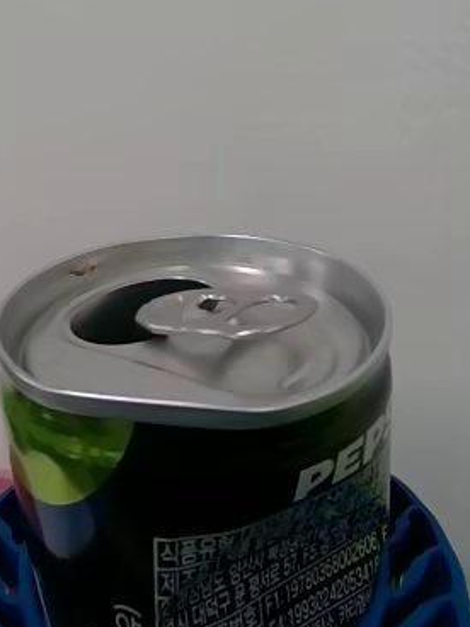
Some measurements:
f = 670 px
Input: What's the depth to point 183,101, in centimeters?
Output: Approximately 20cm.
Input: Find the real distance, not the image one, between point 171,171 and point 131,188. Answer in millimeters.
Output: 17mm
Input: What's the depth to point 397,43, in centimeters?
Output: It's roughly 17cm from the lens.
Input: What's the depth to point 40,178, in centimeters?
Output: Approximately 24cm.
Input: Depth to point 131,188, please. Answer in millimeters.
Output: 220mm or so.
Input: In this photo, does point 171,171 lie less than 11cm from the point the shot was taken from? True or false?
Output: false
